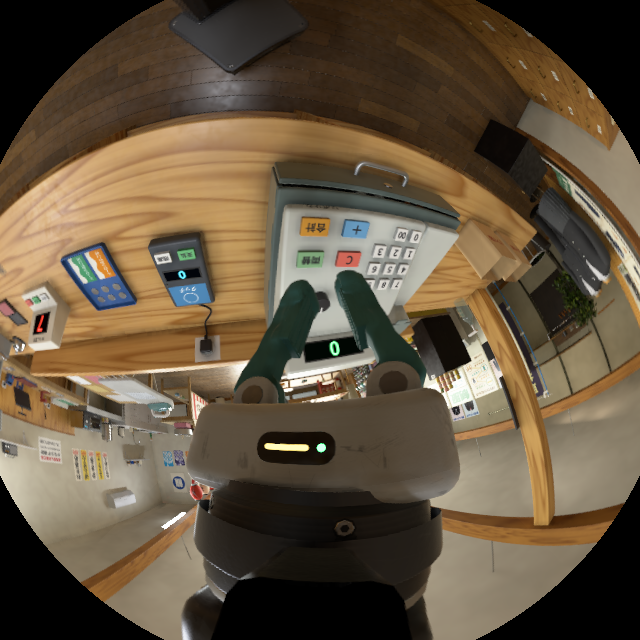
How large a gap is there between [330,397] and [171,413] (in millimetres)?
4541

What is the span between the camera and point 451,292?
0.84 meters

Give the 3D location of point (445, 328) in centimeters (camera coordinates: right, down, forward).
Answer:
(170.4, 11.5, 257.0)

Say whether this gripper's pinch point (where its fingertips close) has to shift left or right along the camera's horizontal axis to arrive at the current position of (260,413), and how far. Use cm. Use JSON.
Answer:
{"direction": "left", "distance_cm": 2.0}

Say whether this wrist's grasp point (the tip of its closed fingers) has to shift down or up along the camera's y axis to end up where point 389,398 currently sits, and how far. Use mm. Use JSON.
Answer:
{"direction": "down", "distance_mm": 35}

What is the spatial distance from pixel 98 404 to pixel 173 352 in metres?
4.64

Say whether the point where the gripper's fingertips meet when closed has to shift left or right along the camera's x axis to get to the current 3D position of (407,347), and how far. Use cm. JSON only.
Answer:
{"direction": "right", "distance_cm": 2.8}

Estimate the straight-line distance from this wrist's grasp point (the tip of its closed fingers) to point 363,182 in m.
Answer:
0.25

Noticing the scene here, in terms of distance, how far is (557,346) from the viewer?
7.416 feet

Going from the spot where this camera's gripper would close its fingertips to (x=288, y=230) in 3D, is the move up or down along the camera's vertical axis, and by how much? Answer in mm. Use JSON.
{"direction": "up", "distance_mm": 99}

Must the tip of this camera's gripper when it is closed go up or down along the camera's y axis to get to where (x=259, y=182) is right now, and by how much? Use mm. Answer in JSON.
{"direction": "up", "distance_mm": 210}

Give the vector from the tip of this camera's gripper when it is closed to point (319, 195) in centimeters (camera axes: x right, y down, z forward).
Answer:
(-0.5, -14.6, 12.6)

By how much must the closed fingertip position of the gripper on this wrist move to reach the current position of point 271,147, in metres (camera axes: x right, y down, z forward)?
(-0.077, -0.244, 0.123)

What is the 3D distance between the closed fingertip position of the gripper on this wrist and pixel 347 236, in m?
0.19

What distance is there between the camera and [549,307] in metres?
2.44

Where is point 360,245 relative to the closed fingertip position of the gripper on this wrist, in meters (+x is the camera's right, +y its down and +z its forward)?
(0.057, -0.096, 0.184)

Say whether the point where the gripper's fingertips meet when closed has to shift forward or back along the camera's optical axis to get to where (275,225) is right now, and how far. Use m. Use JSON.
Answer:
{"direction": "forward", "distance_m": 0.151}

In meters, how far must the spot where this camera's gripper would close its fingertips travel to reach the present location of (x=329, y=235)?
0.19

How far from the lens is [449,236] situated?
0.34m

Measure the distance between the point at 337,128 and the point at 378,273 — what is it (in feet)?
0.84
